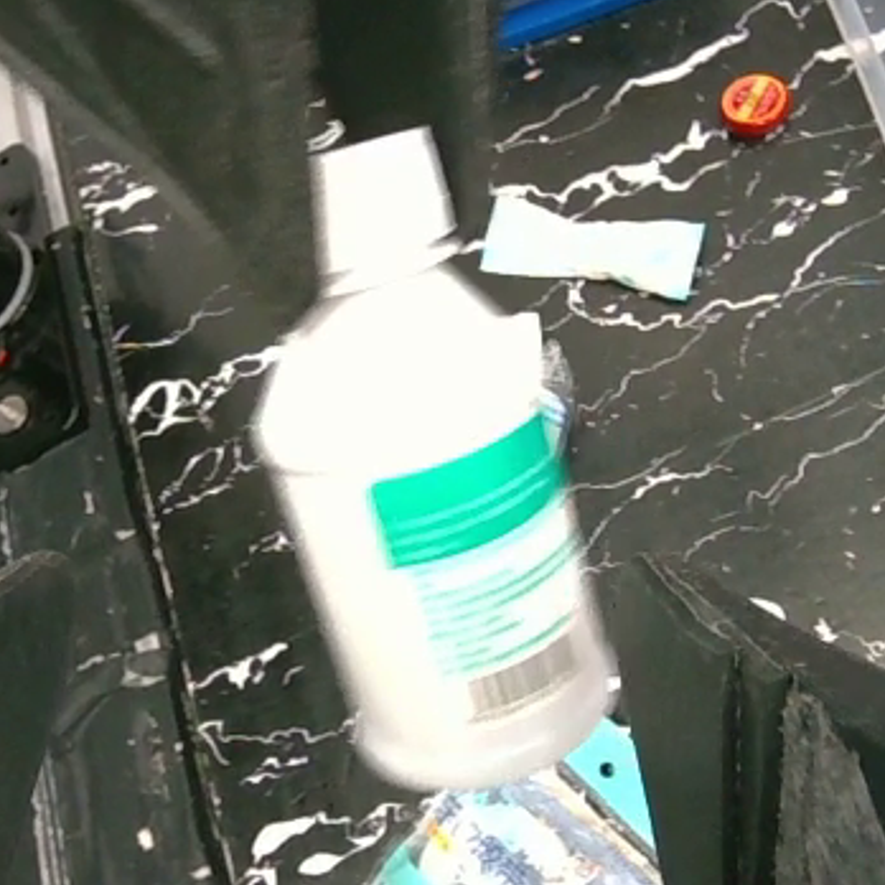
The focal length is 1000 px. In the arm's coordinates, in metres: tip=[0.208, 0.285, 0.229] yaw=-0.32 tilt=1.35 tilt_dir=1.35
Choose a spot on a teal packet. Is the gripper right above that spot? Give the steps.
Teal packet: at (512, 878)
Where the gripper would land: (344, 569)
Gap right in the picture ≈ -0.030 m (as if seen from straight overhead; perspective puts the point's pixel right of the landing spot)
Gap up in the picture ≈ -0.034 m
Picture right, in the arm's axes = (cos(yaw), sin(yaw)) = (cos(-0.32), sin(-0.32)) = (0.949, -0.315)
Picture up, in the arm's axes = (-sin(yaw), cos(yaw)) = (0.315, 0.949)
Move = gap right × picture right + gap up × picture up = -0.030 × (0.949, -0.315) + (-0.034) × (0.315, 0.949) = (-0.039, -0.023) m
New position = tip + move = (0.208, 0.285) + (-0.039, -0.023) = (0.169, 0.262) m
Distance to move = √((-0.039)² + (-0.023)²) = 0.045 m
Lined up (within 0.02 m)? 0.045 ≥ 0.02, so no
